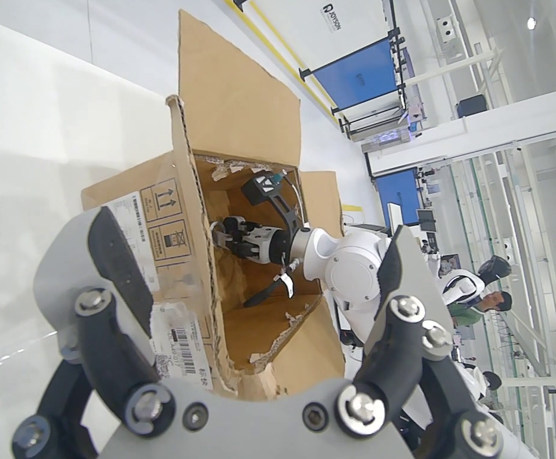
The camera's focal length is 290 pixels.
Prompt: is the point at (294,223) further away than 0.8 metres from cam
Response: no

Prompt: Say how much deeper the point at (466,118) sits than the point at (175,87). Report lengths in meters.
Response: 3.42 metres

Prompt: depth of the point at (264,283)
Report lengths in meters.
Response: 0.52 metres

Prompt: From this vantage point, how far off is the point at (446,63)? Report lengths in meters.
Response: 4.85 metres

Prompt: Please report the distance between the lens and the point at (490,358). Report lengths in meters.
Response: 5.99 metres

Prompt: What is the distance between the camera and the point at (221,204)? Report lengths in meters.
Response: 0.53 metres

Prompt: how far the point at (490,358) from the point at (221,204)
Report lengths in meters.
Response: 7.52 metres

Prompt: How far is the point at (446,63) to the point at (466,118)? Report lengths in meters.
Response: 1.03 metres

